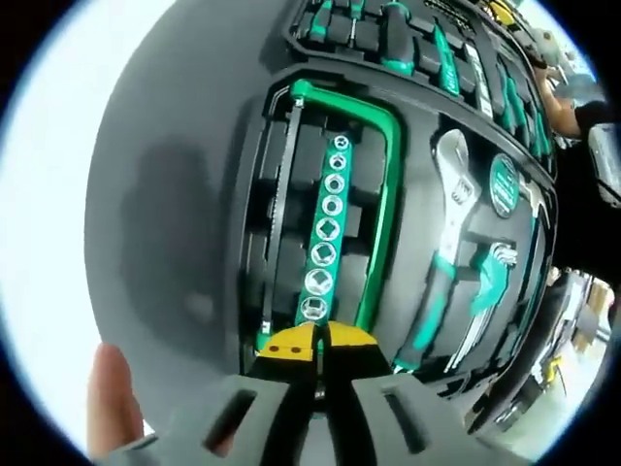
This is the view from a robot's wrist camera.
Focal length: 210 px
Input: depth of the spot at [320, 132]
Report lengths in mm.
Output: Around 111mm.
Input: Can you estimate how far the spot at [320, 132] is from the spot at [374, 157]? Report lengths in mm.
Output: Around 35mm.
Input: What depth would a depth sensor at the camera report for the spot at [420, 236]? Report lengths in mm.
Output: Around 118mm.
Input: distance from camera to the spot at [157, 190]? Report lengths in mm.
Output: Around 128mm.
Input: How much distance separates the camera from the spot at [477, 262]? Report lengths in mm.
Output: Around 127mm.
